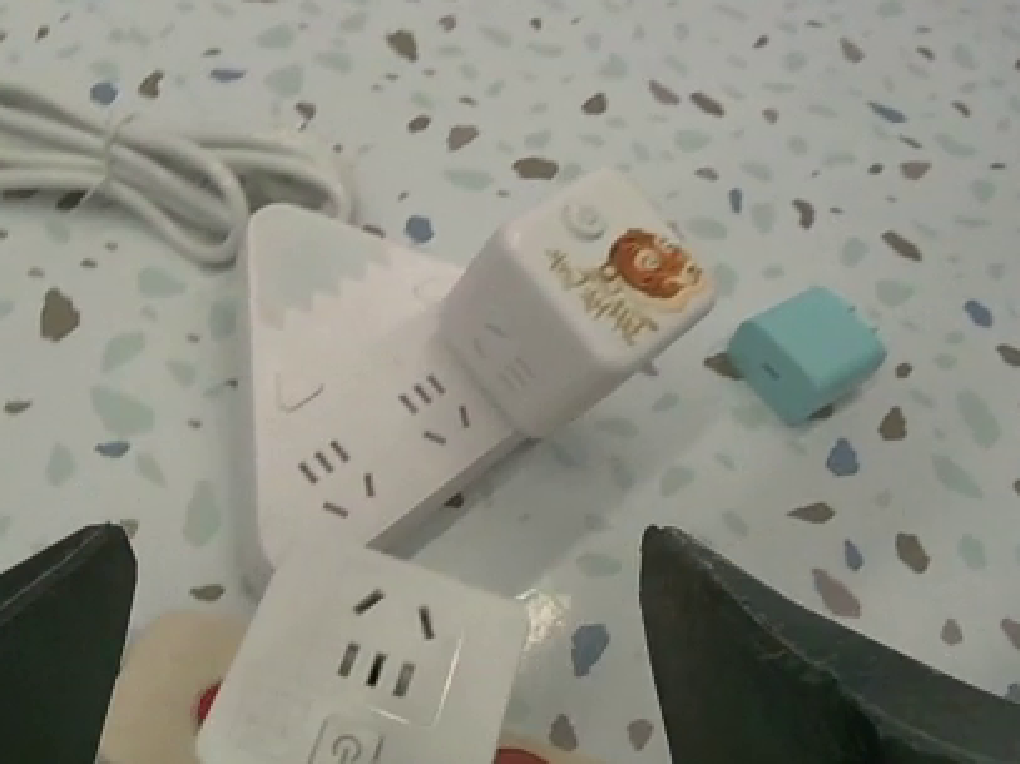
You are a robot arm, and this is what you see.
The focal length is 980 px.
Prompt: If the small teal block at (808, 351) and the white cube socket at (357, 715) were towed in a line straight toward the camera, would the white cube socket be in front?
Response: Yes.

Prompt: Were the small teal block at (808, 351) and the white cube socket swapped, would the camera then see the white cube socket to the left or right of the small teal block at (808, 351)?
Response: Right.

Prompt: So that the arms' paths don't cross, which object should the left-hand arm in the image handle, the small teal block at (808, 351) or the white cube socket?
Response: The white cube socket.

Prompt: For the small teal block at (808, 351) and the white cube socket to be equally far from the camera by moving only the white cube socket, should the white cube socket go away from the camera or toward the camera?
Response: Away from the camera.

